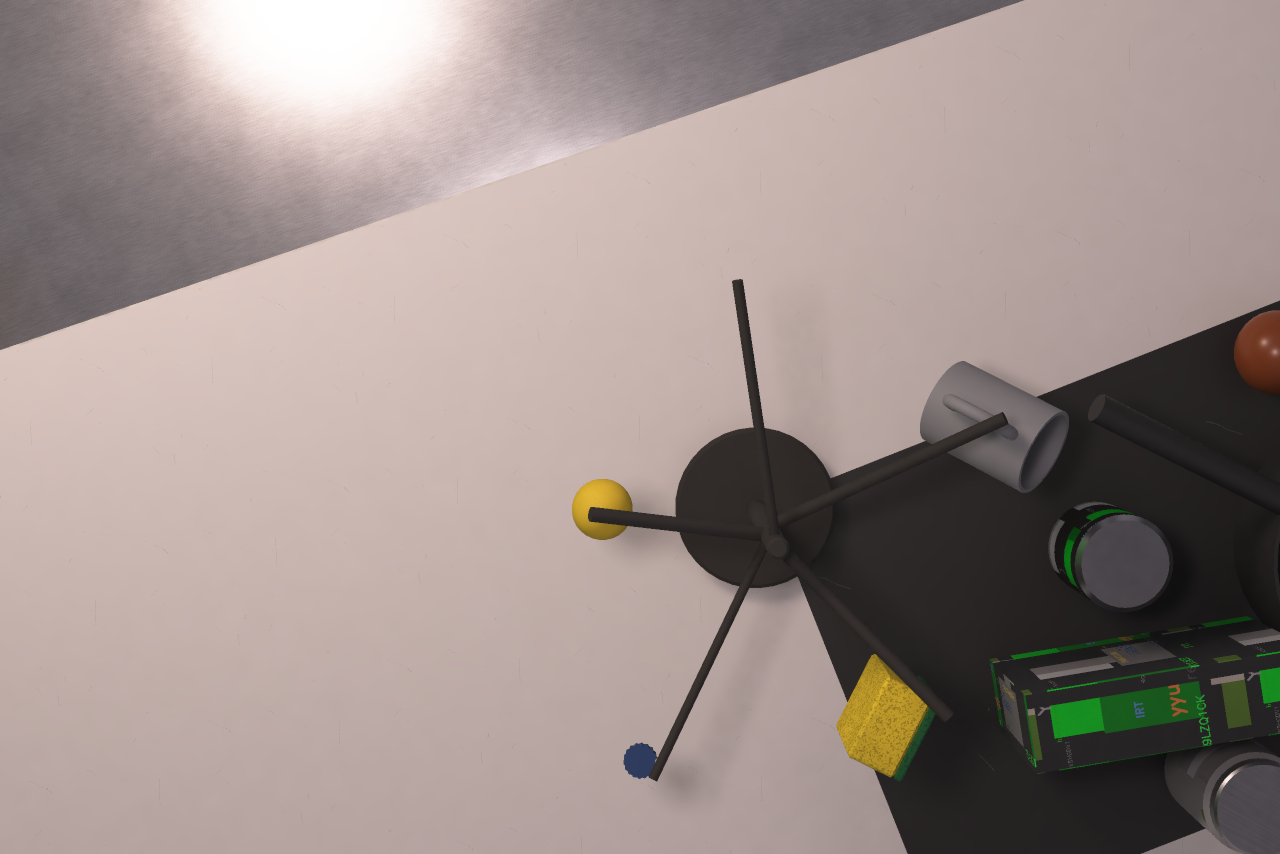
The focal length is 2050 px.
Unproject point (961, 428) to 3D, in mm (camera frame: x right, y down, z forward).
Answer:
(235, 1, 1494)

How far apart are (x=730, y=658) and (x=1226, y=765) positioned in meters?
0.39

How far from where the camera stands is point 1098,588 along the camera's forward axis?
60.50 inches

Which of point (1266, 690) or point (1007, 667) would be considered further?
point (1007, 667)

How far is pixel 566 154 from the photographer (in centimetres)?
253.5

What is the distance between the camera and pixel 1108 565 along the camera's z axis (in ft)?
5.04

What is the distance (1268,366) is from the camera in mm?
1576

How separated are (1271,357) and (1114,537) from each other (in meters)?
0.19

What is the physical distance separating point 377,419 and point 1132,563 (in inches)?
23.59

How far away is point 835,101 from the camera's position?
63.97 inches

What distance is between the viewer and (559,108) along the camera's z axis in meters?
2.53

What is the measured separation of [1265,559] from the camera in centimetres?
155.3

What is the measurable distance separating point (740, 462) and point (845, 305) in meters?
0.15

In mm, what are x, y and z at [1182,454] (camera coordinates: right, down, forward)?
(400, 20, 1509)

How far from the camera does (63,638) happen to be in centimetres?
165.1

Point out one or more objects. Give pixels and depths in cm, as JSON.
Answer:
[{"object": "bolt", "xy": [639, 760], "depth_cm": 143.7}, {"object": "sponge", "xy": [884, 721], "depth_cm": 138.5}]

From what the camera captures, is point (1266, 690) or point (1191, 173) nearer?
point (1266, 690)
